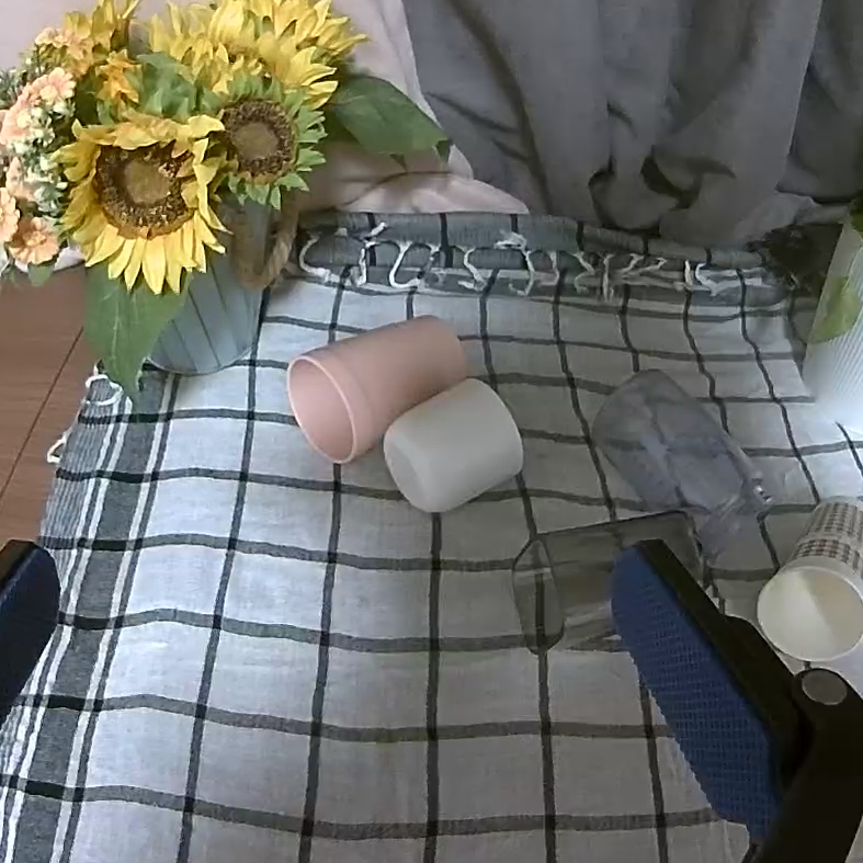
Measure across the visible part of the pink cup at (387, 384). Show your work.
Actual size ~ 11.9 cm
Opposite edges: (296, 418), (464, 357)
Size in pixels = sqrt((464 - 296)**2 + (418 - 357)**2) = 179 px
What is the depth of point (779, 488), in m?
0.403
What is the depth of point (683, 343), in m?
0.516
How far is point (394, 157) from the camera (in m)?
0.558
